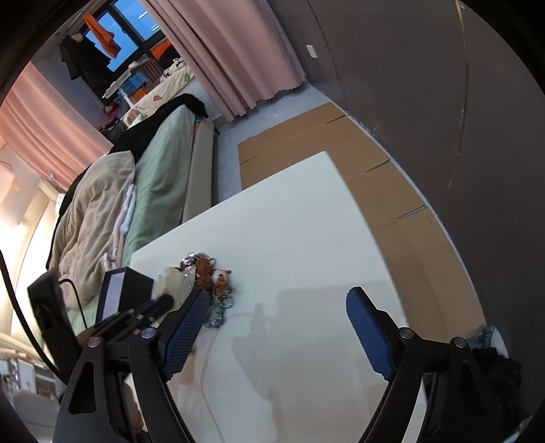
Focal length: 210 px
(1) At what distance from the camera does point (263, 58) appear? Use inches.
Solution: 42.7 in
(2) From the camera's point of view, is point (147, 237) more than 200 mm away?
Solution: yes
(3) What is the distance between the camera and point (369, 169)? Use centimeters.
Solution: 76.2 cm
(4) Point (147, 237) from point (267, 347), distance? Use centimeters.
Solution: 44.8 cm
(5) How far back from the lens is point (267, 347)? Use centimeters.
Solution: 18.8 cm
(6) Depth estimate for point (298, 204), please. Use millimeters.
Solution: 253 mm
